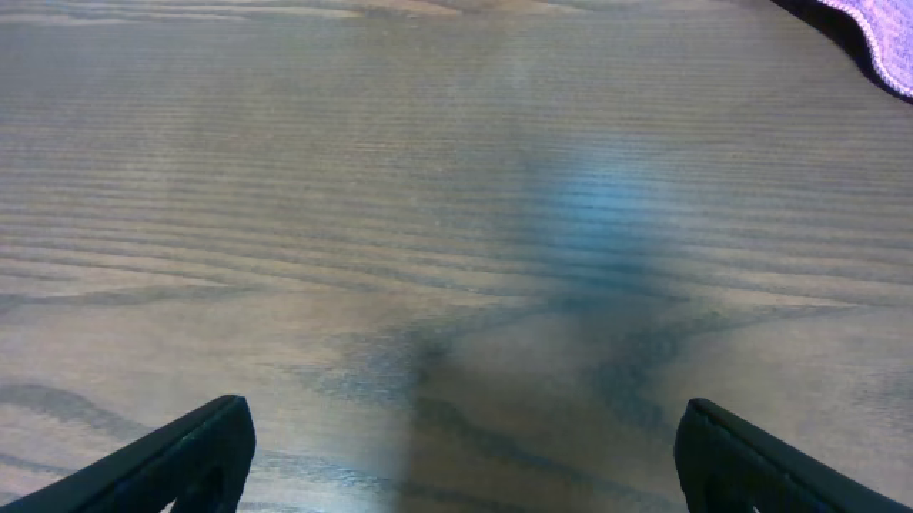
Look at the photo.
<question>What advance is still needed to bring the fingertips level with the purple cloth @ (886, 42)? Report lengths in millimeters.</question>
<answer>190 mm</answer>
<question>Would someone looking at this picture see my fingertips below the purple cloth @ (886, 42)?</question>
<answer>yes</answer>
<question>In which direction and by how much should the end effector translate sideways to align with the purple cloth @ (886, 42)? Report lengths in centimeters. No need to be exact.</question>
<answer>22 cm right</answer>
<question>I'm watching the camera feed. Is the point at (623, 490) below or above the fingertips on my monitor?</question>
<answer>below</answer>
